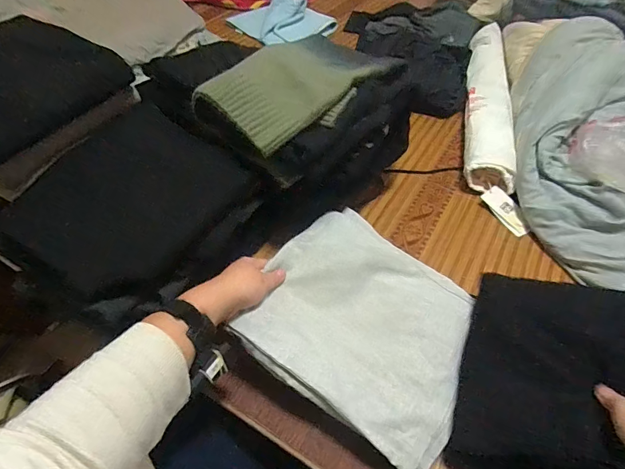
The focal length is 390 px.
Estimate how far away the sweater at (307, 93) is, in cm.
62.4
